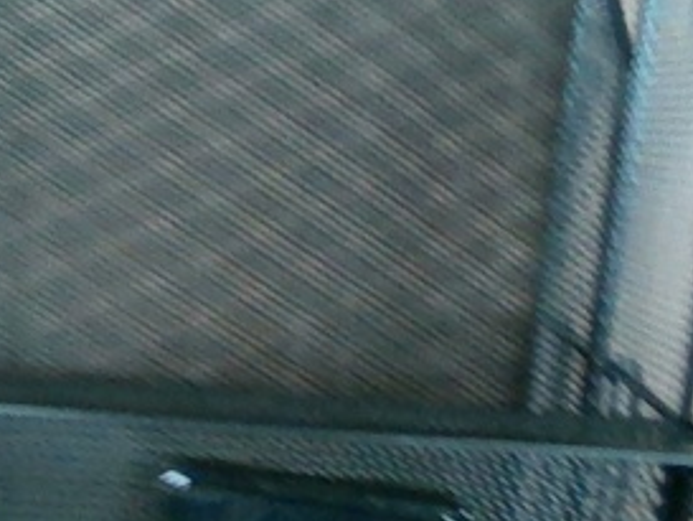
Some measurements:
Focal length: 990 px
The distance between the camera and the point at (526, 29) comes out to 13in.
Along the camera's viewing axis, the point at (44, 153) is 13in out.
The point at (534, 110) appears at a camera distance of 14in.
